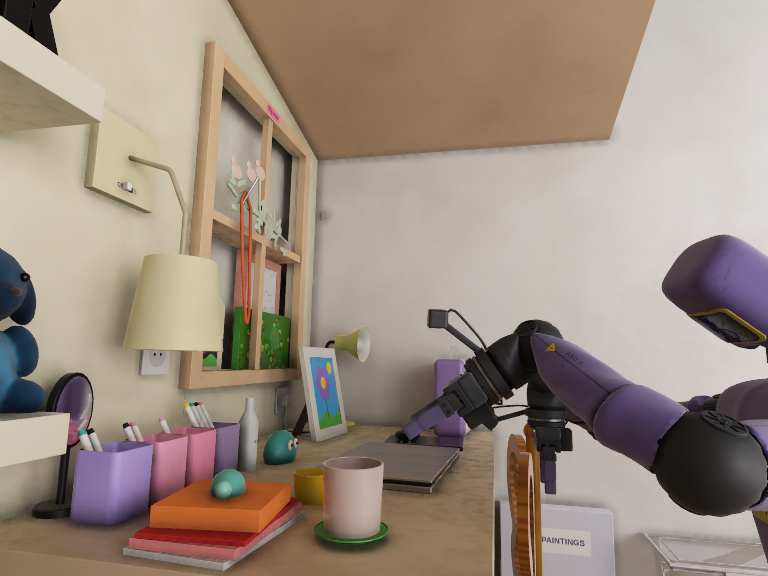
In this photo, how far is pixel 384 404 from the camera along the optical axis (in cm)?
179.8

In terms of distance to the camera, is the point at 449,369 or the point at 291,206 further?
the point at 291,206

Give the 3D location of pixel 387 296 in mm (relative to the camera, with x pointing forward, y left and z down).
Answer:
(1855, -13, 32)

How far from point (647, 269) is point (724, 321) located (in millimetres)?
1130

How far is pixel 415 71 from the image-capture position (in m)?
1.521

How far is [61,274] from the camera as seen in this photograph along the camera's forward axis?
2.648 ft

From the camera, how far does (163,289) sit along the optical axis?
2.671ft

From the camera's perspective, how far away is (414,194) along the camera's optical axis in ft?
6.202

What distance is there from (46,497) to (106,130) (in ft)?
2.031

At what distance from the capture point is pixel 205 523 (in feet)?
1.984

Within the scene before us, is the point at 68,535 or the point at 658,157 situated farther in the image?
the point at 658,157

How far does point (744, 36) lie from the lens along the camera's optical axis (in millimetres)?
1714

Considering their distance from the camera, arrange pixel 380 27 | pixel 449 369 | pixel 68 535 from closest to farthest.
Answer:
pixel 68 535 < pixel 380 27 < pixel 449 369

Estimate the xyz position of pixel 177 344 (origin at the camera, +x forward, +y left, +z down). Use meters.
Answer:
(0.798, 0.334, 0.091)

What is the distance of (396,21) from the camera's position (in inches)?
53.41

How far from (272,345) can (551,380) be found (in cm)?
117.6

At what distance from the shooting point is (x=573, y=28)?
1.341 meters

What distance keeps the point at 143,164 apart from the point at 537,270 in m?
1.303

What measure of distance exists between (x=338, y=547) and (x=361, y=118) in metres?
1.450

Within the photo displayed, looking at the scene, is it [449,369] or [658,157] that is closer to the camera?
[449,369]

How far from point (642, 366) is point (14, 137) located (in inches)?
68.26

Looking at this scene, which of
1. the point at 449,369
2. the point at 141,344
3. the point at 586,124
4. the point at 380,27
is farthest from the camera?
the point at 586,124

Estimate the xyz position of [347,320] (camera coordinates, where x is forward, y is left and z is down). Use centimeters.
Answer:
(187.5, 13.9, 12.3)
